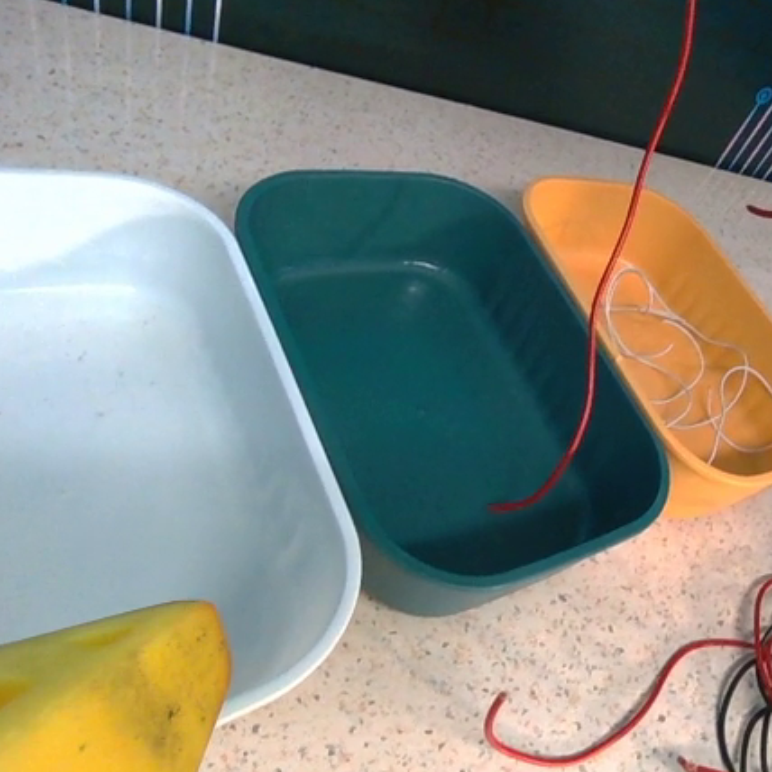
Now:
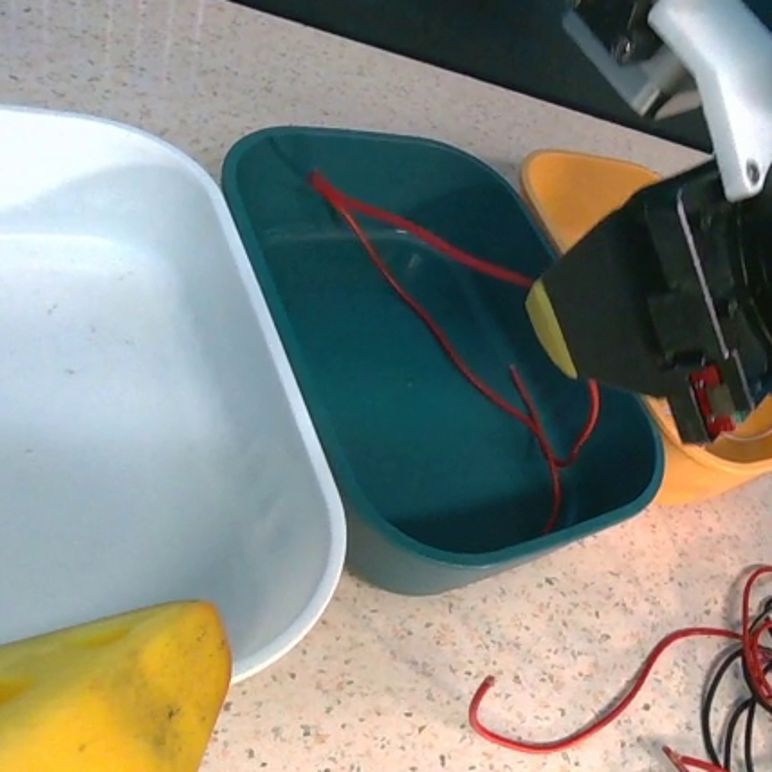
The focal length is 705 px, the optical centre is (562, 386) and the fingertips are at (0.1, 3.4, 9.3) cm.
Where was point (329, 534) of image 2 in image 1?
[344, 558]
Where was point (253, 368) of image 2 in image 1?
[269, 402]
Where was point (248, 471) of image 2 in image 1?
[269, 504]
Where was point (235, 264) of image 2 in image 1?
[248, 302]
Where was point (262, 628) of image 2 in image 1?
[286, 653]
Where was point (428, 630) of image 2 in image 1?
[445, 649]
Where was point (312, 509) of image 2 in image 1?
[329, 536]
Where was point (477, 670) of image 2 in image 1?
[494, 687]
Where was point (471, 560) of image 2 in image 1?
[484, 581]
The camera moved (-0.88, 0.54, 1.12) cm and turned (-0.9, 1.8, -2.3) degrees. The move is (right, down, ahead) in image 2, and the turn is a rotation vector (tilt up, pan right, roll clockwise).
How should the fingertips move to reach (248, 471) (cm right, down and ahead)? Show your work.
Same point in image 1: (269, 504)
Lens distortion: small, but the shift is too small to rely on once the turn is undone
Depth by eye ≈ 29.0 cm
Right of the camera = (x − centre x) × depth / focal length = (248 − 562) × 29.0 / 705 = -12.9 cm
Down from the camera = (y − centre y) × depth / focal length = (471 − 386) × 29.0 / 705 = 3.5 cm
From the fingertips = (right, down, depth) − fingertips = (-12.9, 3.5, 29.0) − (0.1, 3.4, 9.3) = (-13.0, 0.1, 19.7) cm
If I closed now, would that point be between the fingertips? no
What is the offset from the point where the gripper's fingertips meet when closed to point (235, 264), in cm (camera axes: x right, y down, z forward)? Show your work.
Same point in image 1: (248, 302)
Lens distortion: small, but the shift is too small to rely on once the turn is undone
Depth by eye ≈ 28.5 cm
Right of the camera = (x − centre x) × depth / focal length = (235 − 562) × 28.5 / 705 = -13.2 cm
Down from the camera = (y − centre y) × depth / focal length = (264 − 386) × 28.5 / 705 = -4.9 cm
From the fingertips = (right, down, depth) − fingertips = (-13.2, -4.9, 28.5) − (0.1, 3.4, 9.3) = (-13.3, -8.3, 19.2) cm
If I closed now, would that point be between the fingertips? no
